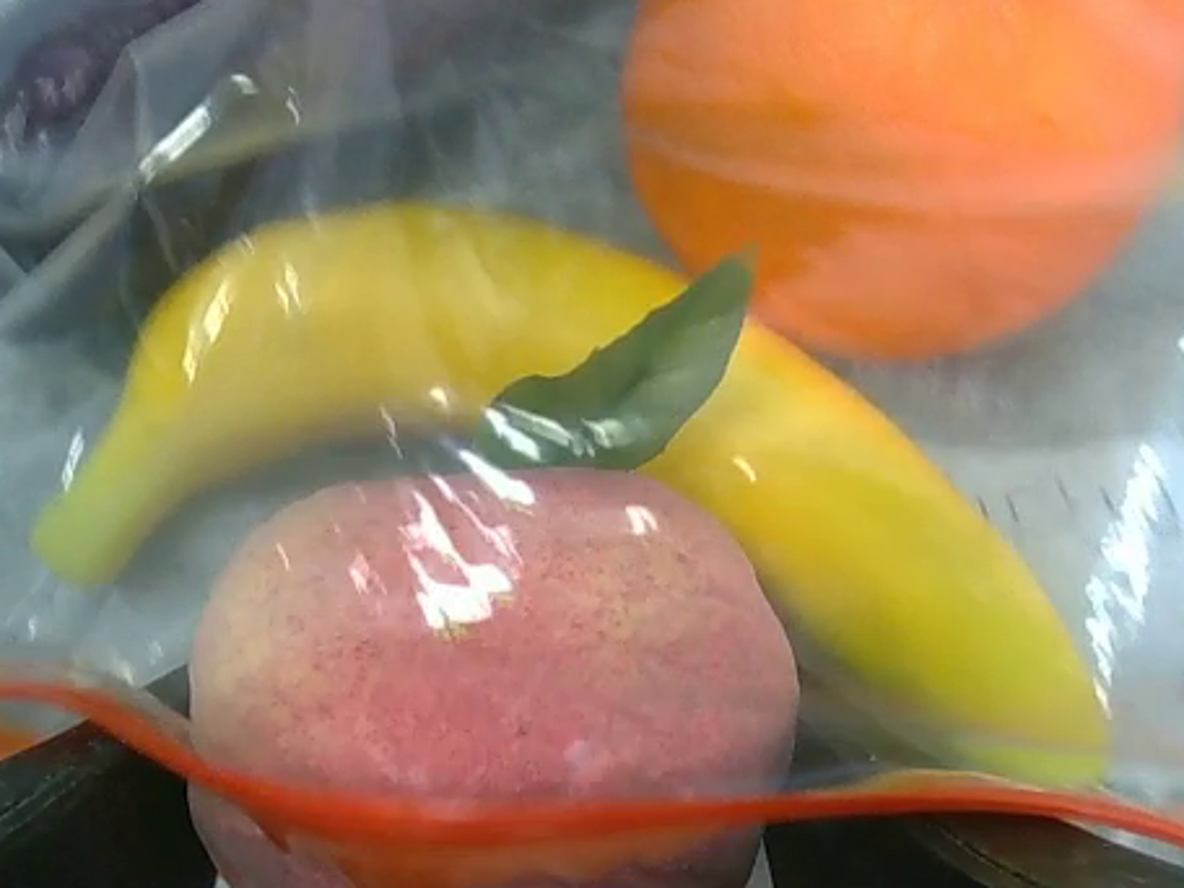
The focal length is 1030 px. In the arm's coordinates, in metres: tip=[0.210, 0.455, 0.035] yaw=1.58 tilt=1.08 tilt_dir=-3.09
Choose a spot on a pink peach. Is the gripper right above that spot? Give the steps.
Pink peach: at (486, 694)
Where the gripper would land: (495, 685)
Offset right in the image ~ 0.005 m
Offset up in the image ~ -0.005 m
Image right, in the arm's axes = (cos(yaw), sin(yaw)) = (cos(1.58), sin(1.58)) = (-0.009, 1.000)
Image up, in the arm's axes = (-sin(yaw), cos(yaw)) = (-1.000, -0.009)
Move = offset right * image right + offset up * image up = 0.005 * (-0.009, 1.000) + (-0.005) * (-1.000, -0.009) = (0.005, 0.005) m
Goal = tip + move = (0.210, 0.455) + (0.005, 0.005) = (0.215, 0.460) m
Distance to move = sqrt(0.005**2 + 0.005**2) = 0.007 m
Lined up (within 0.02 m)? 0.007 < 0.02, so yes
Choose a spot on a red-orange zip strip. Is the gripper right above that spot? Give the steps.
Red-orange zip strip: at (1034, 795)
Where the gripper would land: (495, 685)
Offset right in the image ~ 0.056 m
Offset up in the image ~ -0.015 m
Image right, in the arm's axes = (cos(yaw), sin(yaw)) = (cos(1.58), sin(1.58)) = (-0.009, 1.000)
Image up, in the arm's axes = (-sin(yaw), cos(yaw)) = (-1.000, -0.009)
Move = offset right * image right + offset up * image up = 0.056 * (-0.009, 1.000) + (-0.015) * (-1.000, -0.009) = (0.014, 0.056) m
Goal = tip + move = (0.210, 0.455) + (0.014, 0.056) = (0.224, 0.511) m
Distance to move = sqrt(0.014**2 + 0.056**2) = 0.058 m
Lined up (within 0.02 m)? 0.058 >= 0.02, so no
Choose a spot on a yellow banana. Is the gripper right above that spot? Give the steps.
Yellow banana: at (772, 473)
Where the gripper would land: (495, 685)
Offset right in the image ~ 0.038 m
Offset up in the image ~ 0.026 m
Image right, in the arm's axes = (cos(yaw), sin(yaw)) = (cos(1.58), sin(1.58)) = (-0.009, 1.000)
Image up, in the arm's axes = (-sin(yaw), cos(yaw)) = (-1.000, -0.009)
Move = offset right * image right + offset up * image up = 0.038 * (-0.009, 1.000) + 0.026 * (-1.000, -0.009) = (-0.026, 0.038) m
Goal = tip + move = (0.210, 0.455) + (-0.026, 0.038) = (0.184, 0.493) m
Distance to move = sqrt((-0.026)**2 + 0.038**2) = 0.046 m
Lined up (within 0.02 m)? 0.046 >= 0.02, so no
